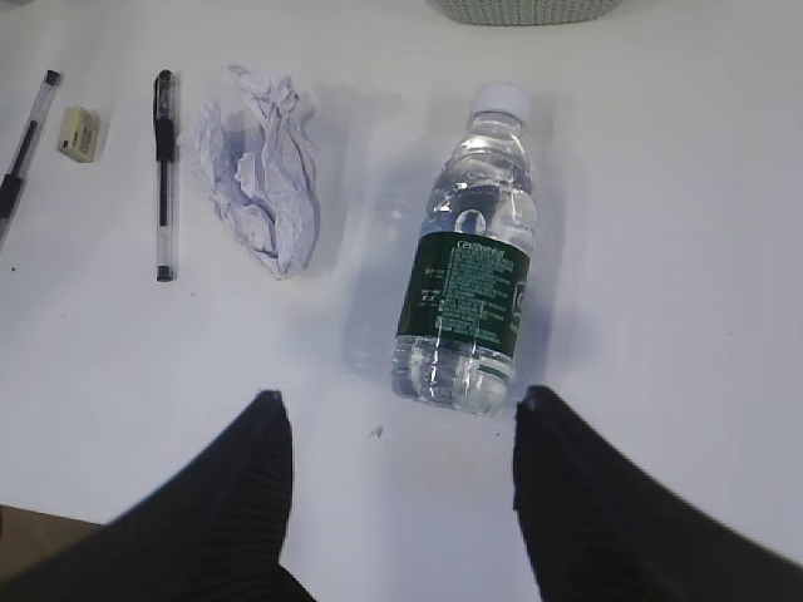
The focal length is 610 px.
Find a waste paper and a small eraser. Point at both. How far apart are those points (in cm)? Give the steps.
Waste paper: pixel (266, 171), depth ≈ 34.3 cm
Small eraser: pixel (79, 132), depth ≈ 41.5 cm
Gap in the image plane ≈ 14.5 cm
Depth gap = 41.5 − 34.3 = 7.2 cm
Straight-line distance = √(gap in the image plane² + depth gap²) = √(14.5² + 7.2²) = 16.2 cm
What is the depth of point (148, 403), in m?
0.375
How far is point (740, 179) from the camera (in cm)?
34.0
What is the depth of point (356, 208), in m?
0.382
